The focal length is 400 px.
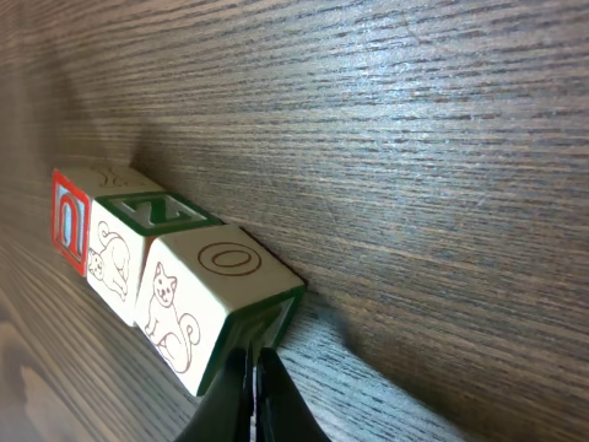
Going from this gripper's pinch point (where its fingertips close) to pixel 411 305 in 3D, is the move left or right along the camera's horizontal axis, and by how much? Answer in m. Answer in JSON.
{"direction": "right", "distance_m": 0.036}

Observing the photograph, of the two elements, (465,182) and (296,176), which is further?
(296,176)

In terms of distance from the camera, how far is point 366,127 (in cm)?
9.2

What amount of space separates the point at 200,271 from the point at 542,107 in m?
0.075

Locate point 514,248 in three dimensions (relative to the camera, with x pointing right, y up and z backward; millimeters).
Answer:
(40, -5, -77)

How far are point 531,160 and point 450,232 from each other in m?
0.019

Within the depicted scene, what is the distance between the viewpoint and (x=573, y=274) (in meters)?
0.073

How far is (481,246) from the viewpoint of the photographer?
81 mm

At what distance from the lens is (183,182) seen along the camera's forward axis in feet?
0.442

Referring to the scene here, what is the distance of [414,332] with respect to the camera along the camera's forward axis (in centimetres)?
9.1

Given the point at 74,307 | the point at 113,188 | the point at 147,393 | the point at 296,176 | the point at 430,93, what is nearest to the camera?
the point at 430,93

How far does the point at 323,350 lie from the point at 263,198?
45 millimetres

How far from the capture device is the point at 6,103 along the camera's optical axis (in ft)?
0.784

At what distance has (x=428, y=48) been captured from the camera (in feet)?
0.268

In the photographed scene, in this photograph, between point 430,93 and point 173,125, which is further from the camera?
point 173,125

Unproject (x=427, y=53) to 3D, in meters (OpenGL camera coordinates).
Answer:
(0.026, 0.033, -0.082)

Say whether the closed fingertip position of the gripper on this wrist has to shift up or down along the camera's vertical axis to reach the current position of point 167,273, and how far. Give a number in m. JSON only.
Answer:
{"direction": "up", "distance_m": 0.022}

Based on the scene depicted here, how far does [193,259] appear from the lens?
0.318 feet

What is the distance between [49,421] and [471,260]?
0.305 meters

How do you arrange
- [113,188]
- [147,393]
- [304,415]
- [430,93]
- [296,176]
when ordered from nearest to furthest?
[304,415]
[430,93]
[296,176]
[113,188]
[147,393]

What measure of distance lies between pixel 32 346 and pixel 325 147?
27.8 cm

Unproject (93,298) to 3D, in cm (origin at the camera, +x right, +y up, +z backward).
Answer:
(-10.1, -3.9, -19.1)

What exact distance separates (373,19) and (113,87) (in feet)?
0.374

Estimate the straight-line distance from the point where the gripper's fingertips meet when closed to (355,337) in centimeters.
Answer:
2.6

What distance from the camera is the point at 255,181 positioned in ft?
0.374

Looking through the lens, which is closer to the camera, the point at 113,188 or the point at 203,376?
the point at 203,376

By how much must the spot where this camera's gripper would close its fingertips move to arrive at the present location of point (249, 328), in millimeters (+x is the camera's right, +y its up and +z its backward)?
(-1, 9, 0)
